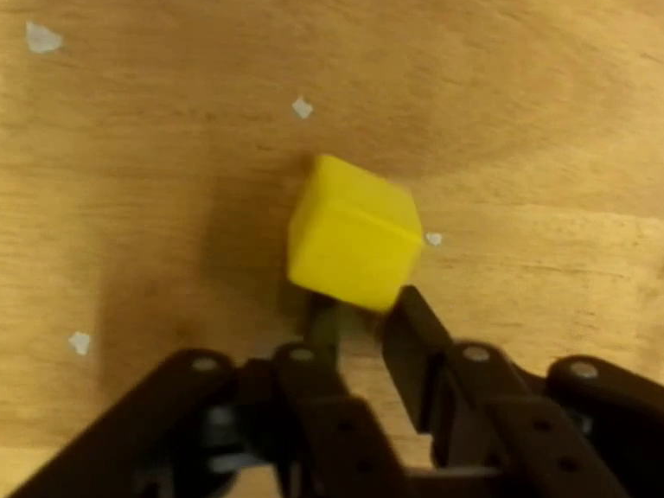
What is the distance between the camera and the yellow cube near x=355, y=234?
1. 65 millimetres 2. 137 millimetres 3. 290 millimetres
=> 2. 137 millimetres
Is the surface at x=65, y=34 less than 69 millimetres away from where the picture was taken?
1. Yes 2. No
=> 2. No
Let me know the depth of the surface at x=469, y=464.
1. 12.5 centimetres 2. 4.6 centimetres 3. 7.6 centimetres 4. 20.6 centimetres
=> 1. 12.5 centimetres
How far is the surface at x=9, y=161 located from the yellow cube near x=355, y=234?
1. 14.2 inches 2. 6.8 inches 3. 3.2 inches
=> 3. 3.2 inches
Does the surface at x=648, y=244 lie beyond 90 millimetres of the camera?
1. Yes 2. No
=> 1. Yes
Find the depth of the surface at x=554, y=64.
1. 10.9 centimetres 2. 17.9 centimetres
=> 2. 17.9 centimetres
